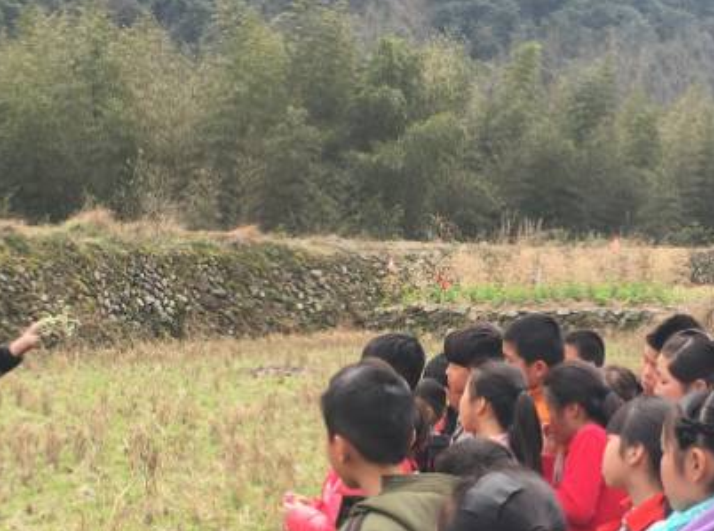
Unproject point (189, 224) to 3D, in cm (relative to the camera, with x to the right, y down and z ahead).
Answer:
(-288, -67, 2010)

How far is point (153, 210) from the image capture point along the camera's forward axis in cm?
1916

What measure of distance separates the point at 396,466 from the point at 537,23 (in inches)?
2467

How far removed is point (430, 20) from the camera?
64.6 metres

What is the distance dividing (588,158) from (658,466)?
24300 mm

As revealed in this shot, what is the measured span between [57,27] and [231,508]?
1734 centimetres

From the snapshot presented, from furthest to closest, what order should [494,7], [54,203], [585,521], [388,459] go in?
[494,7]
[54,203]
[585,521]
[388,459]

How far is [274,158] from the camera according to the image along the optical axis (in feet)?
71.3

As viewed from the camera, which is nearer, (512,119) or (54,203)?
(54,203)

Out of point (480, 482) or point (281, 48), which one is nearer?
point (480, 482)

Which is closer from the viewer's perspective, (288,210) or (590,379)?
(590,379)

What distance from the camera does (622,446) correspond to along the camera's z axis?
2.73 metres

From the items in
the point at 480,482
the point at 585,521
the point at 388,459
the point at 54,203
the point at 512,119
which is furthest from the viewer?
the point at 512,119

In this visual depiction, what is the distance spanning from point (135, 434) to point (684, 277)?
12662 mm

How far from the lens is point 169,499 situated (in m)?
5.89

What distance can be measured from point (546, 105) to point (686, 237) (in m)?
4.76

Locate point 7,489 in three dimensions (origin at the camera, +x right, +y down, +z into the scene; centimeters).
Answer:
(-185, 120, 611)

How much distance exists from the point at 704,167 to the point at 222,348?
1704 centimetres

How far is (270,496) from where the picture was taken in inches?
239

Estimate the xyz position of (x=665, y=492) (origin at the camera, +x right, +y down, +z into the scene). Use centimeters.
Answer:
(69, 51, 245)

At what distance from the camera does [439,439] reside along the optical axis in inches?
155

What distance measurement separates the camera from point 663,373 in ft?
12.9

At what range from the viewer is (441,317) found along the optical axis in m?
15.5
